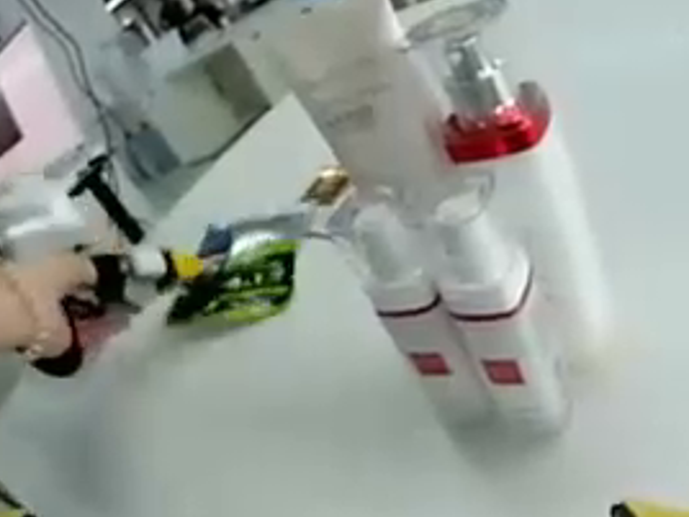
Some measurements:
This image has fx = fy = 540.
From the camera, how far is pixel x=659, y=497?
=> Roughly 0.172 m.
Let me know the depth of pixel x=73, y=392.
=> Roughly 0.487 m.
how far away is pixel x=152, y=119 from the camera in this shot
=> Roughly 3.580 m.
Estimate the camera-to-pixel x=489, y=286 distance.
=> Roughly 0.176 m.
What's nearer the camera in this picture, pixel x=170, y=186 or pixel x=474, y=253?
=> Pixel x=474, y=253.
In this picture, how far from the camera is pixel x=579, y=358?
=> Roughly 0.236 m.
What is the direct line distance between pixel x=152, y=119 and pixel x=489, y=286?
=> Roughly 3.807 m.
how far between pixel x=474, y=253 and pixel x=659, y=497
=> Roughly 0.124 m.
